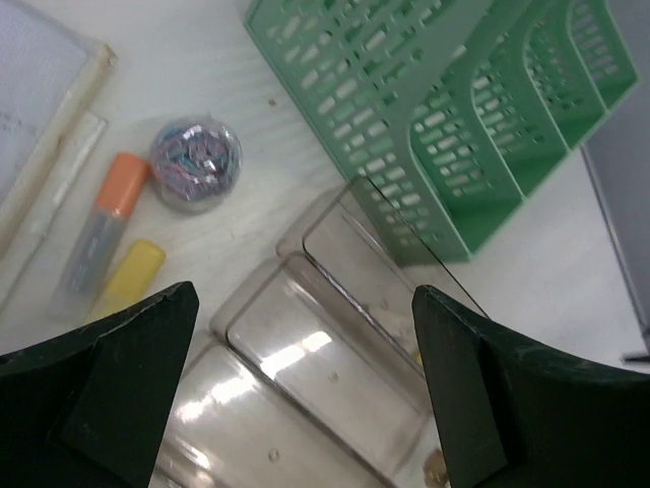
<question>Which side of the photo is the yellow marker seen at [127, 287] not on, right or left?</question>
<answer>right</answer>
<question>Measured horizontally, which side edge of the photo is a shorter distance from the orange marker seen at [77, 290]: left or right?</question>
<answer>left</answer>
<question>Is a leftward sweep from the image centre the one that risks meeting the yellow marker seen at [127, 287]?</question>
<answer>yes</answer>
